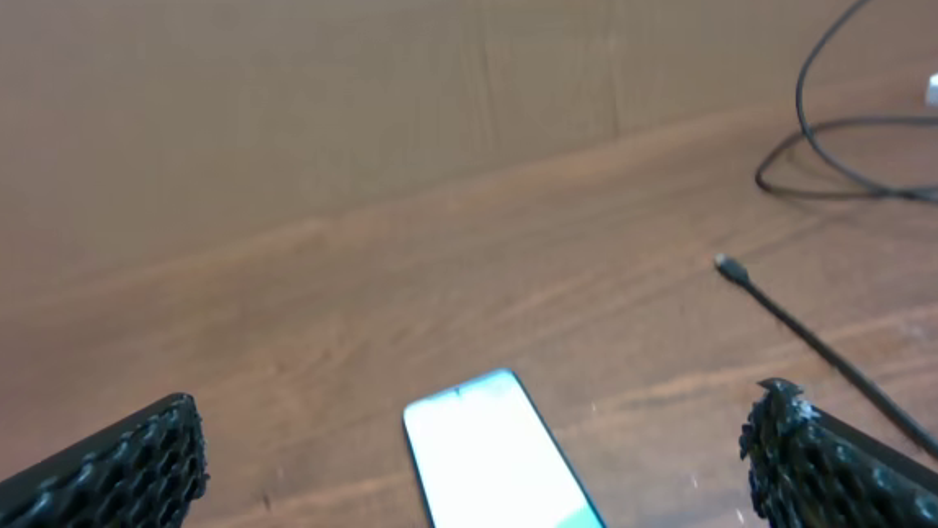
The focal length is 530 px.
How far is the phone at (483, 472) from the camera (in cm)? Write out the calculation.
Real size ≈ 7.3 cm
Edge pixels: (424, 496), (556, 445)
Size in the image = √((556 - 424)² + (496 - 445)²) = 142 px
Distance from the camera = focal length · real size / size in the image = 530 · 7.3 / 142 = 27.2 cm
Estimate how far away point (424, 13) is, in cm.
55.9
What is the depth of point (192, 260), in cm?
58.7
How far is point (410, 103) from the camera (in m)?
0.594
